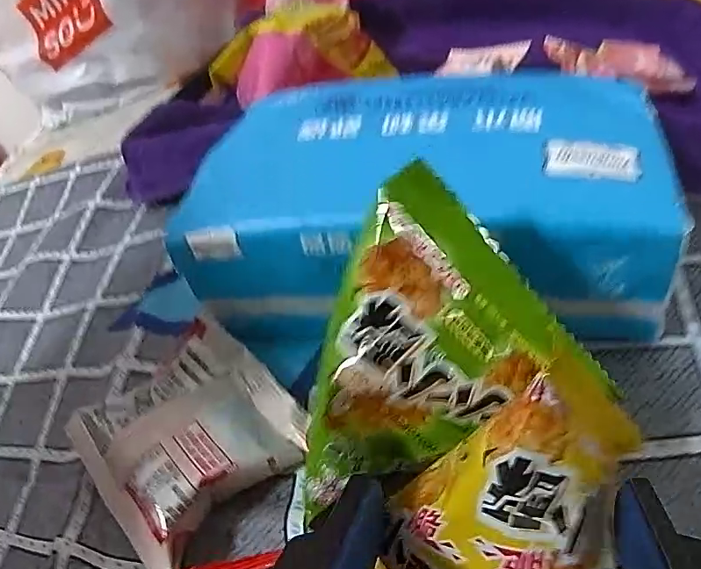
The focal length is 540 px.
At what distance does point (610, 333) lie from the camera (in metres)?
0.15

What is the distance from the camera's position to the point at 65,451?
18.6 cm

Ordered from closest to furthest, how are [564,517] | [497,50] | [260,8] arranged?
[564,517] → [497,50] → [260,8]

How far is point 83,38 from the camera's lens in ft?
1.27

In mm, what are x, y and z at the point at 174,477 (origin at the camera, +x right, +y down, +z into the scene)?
(-53, 52, 142)

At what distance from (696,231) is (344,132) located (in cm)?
14.0

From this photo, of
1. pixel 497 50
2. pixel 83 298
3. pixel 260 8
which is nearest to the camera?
pixel 83 298

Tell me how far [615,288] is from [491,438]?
0.07 metres

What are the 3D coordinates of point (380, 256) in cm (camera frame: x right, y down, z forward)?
(0.6, -0.5, 10.8)

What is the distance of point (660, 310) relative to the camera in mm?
139

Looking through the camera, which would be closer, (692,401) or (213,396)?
(692,401)

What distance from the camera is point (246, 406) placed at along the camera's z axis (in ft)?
0.54

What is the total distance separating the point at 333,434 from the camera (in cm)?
11.8

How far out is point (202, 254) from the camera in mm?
166

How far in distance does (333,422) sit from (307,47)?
0.658 ft

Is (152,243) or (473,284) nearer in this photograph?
(473,284)

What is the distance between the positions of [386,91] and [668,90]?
14.9 centimetres

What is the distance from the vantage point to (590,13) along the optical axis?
1.048ft

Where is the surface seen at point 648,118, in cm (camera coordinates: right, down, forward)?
(9.0, -5.6, 14.6)

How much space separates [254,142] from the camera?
182mm

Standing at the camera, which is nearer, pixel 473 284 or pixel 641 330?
pixel 473 284

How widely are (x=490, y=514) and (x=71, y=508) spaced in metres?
0.15

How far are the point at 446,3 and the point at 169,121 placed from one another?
0.21m
